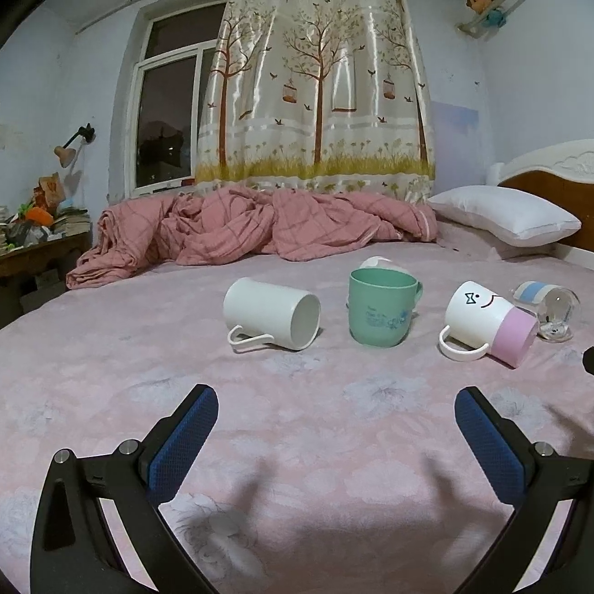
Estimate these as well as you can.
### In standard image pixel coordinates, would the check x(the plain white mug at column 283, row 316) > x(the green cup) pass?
no

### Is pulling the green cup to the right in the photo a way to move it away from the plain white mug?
yes

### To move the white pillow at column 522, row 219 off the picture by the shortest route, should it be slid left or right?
right

